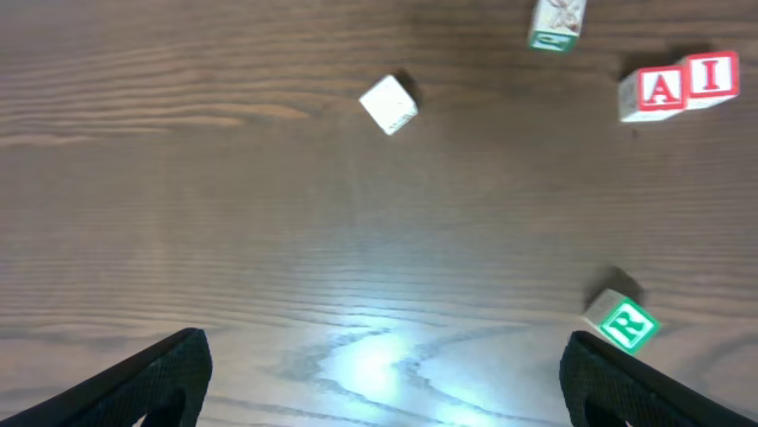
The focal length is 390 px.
**Lateral offset direction of the red-edged block at 712,69 relative to the TCP: left or right?**
right

**how about the red-edged block at 712,69, up or down from the gripper axis in the gripper cam?**
up

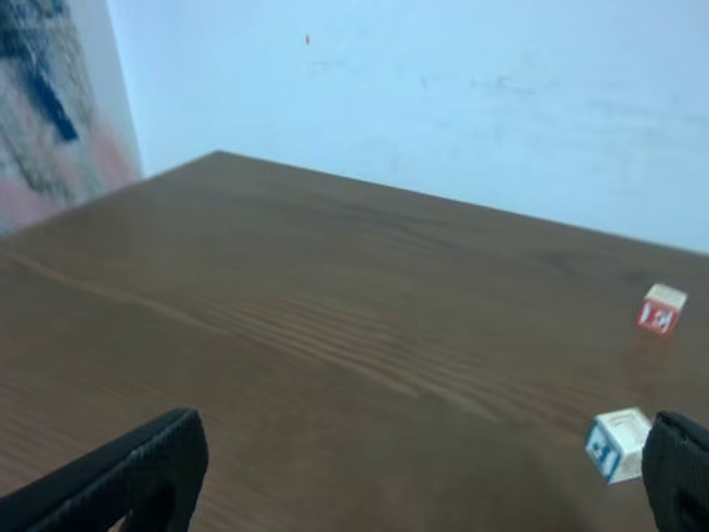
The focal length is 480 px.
**Lateral offset direction of the red-edged block at 665,300 relative to the TCP: left or right?**
right

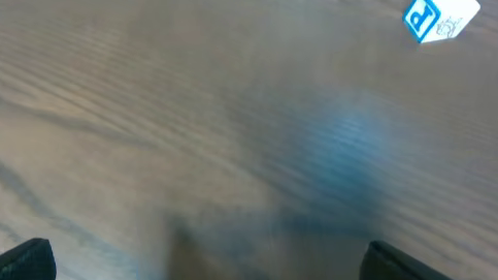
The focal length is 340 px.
**Lateral offset direction of the white block at 443,8 relative to the TCP: left or right?**
right

